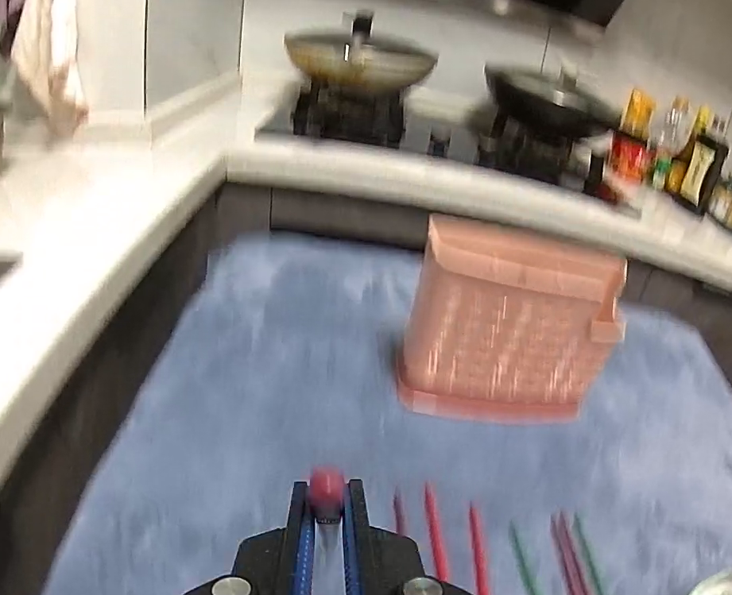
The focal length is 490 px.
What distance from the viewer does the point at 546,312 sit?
363 millimetres

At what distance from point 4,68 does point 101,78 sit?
0.218 m

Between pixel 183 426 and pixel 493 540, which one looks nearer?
pixel 493 540

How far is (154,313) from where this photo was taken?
575 millimetres

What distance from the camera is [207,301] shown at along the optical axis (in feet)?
1.635

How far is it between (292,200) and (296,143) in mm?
111

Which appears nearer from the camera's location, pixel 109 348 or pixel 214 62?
pixel 109 348

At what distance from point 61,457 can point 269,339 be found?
233 mm

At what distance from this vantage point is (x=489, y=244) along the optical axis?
0.404 metres

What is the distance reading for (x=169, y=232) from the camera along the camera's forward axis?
0.561 meters

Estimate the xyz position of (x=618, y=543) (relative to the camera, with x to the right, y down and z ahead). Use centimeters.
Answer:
(21.3, 19.2, 32.6)

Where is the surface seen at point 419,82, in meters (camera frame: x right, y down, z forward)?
(0.114, -0.448, 0.941)

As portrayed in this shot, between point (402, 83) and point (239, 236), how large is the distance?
44.1cm

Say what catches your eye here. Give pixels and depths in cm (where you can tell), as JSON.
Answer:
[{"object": "red chopstick", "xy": [328, 488]}, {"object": "white kitchen counter", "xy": [25, 345], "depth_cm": 31.7}]

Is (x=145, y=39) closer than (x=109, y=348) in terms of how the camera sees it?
No

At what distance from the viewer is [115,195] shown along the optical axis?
0.565 m

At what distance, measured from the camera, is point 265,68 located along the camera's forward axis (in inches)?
47.85

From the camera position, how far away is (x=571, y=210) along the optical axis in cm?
79.2
